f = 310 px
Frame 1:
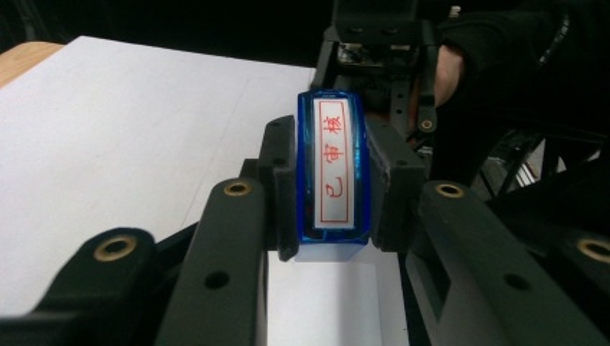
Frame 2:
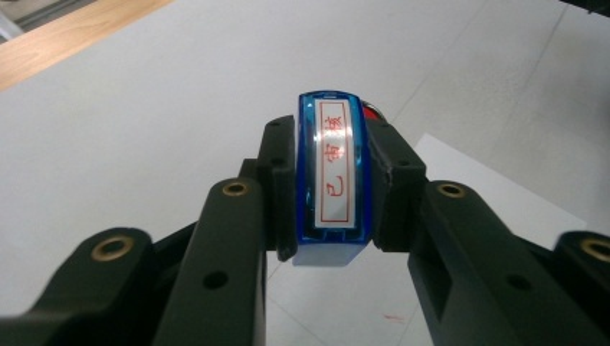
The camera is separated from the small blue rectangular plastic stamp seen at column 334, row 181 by 0.099 meters.
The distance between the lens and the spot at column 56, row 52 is 0.328 meters.
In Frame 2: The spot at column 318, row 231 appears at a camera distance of 0.099 meters.
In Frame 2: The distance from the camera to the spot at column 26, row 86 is 0.289 meters.
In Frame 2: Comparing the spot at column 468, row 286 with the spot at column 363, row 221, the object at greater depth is the spot at column 363, row 221.
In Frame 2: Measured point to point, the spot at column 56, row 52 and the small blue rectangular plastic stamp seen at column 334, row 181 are 0.379 meters apart.
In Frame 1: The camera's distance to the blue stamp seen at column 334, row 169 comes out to 0.100 meters.
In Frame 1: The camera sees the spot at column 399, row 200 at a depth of 0.089 meters.
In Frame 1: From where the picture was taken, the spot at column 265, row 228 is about 0.069 meters away.
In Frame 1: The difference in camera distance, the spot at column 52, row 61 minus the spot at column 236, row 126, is 0.067 meters.
